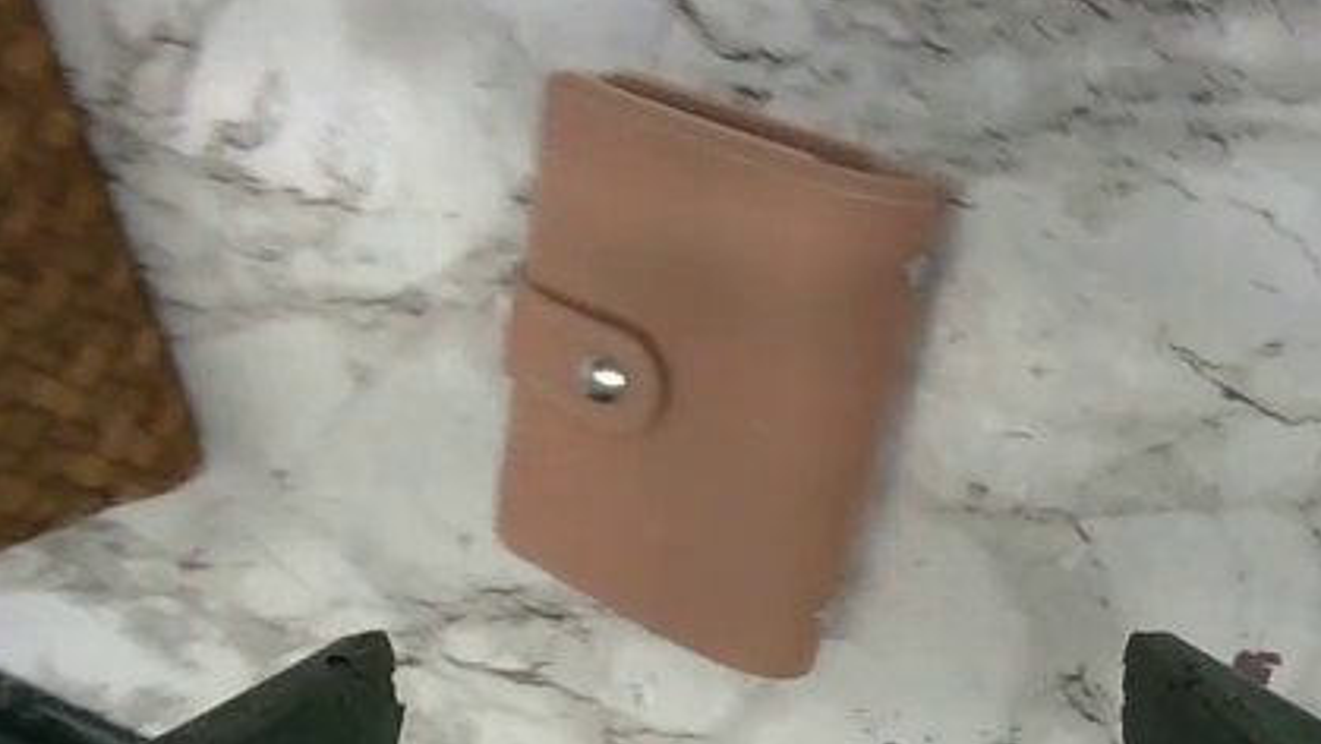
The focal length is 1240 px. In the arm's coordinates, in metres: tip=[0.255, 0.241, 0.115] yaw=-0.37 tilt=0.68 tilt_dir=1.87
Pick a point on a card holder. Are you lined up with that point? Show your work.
Card holder: pixel (714, 323)
Spot straight below the gripper: (1014, 440)
Gap right in the image ≈ -0.051 m
Gap up in the image ≈ 0.022 m
Image right, in the arm's axes = (cos(yaw), sin(yaw)) = (cos(-0.37), sin(-0.37)) = (0.932, -0.362)
Image up, in the arm's axes = (-sin(yaw), cos(yaw)) = (0.362, 0.932)
Move = gap right × image right + gap up × image up = -0.051 × (0.932, -0.362) + 0.022 × (0.362, 0.932) = (-0.040, 0.039) m
Target = tip + move = (0.255, 0.241) + (-0.040, 0.039) = (0.215, 0.280) m
Length of the move = √((-0.040)² + 0.039²) = 0.056 m
Lined up (within 0.02 m)? 0.056 ≥ 0.02, so no
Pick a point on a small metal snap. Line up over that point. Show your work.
Small metal snap: pixel (600, 376)
Spot straight below the gripper: (1014, 440)
Gap right in the image ≈ -0.076 m
Gap up in the image ≈ 0.010 m
Image right, in the arm's axes = (cos(yaw), sin(yaw)) = (cos(-0.37), sin(-0.37)) = (0.932, -0.362)
Image up, in the arm's axes = (-sin(yaw), cos(yaw)) = (0.362, 0.932)
Move = gap right × image right + gap up × image up = -0.076 × (0.932, -0.362) + 0.010 × (0.362, 0.932) = (-0.067, 0.037) m
Target = tip + move = (0.255, 0.241) + (-0.067, 0.037) = (0.188, 0.278) m
Length of the move = √((-0.067)² + 0.037²) = 0.077 m
Lined up before moving (within 0.02 m)? 0.077 ≥ 0.02, so no
